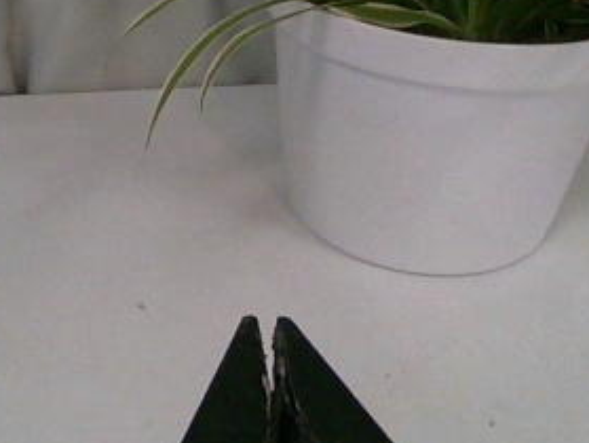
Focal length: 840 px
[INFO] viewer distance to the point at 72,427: 13.0 in
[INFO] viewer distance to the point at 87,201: 17.9 in
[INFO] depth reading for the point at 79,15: 20.6 in
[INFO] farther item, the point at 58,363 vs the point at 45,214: The point at 45,214
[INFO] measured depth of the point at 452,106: 13.9 in
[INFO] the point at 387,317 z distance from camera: 15.8 in
